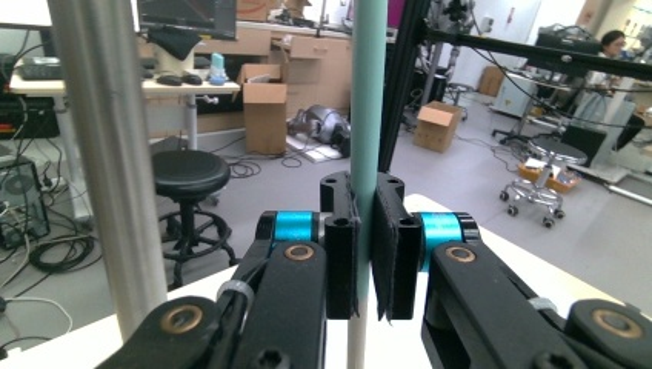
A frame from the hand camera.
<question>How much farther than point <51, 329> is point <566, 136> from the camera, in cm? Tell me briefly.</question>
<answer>Subtracting the depth of point <51, 329> from that of point <566, 136> gives 192 centimetres.</answer>
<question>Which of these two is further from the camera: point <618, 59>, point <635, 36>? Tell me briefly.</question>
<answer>As for point <618, 59> and point <635, 36>, the farther away is point <635, 36>.</answer>
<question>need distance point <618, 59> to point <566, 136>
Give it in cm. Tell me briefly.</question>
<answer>Going straight from point <618, 59> to point <566, 136> covers 253 centimetres.</answer>
